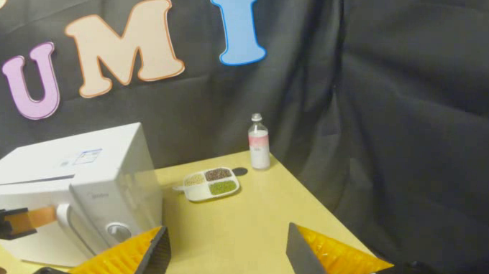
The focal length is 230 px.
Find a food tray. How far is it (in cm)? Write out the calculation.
Pixel: (211, 183)
Opposite edges: (182, 190), (237, 179)
Span in pixels = sqrt((237 - 182)^2 + (190 - 179)^2) = 56 px
True span ≈ 16.2 cm
Depth = focal length * true span / span in pixels = 230 * 16.2 / 56 = 66.5 cm
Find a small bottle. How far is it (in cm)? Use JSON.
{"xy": [258, 141], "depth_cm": 66.3}
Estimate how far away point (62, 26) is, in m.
0.541
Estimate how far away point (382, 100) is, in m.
0.615
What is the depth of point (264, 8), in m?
0.648
